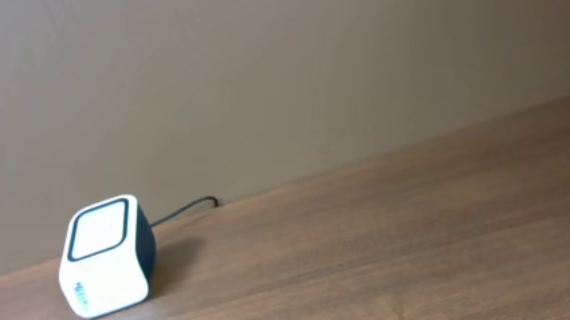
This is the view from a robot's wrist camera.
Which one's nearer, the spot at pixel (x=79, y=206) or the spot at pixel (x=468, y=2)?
The spot at pixel (x=468, y=2).
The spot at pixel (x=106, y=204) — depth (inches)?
21.0 inches.
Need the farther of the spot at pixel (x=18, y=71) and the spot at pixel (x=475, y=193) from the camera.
The spot at pixel (x=18, y=71).
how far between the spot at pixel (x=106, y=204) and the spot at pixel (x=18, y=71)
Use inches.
8.2 inches.
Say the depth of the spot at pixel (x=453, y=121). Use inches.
23.9 inches.
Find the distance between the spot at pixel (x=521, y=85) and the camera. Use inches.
23.3 inches.
